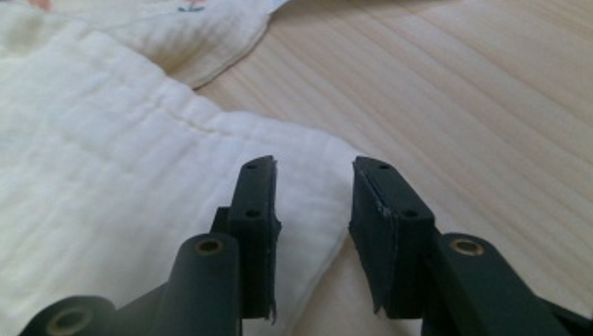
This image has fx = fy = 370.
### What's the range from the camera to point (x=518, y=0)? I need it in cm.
16.5 cm

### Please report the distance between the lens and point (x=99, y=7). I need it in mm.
212 mm

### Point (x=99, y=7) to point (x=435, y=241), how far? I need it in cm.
22.7 cm

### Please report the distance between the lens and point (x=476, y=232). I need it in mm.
119 mm

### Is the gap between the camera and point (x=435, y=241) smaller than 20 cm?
Yep

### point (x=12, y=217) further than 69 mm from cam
Yep

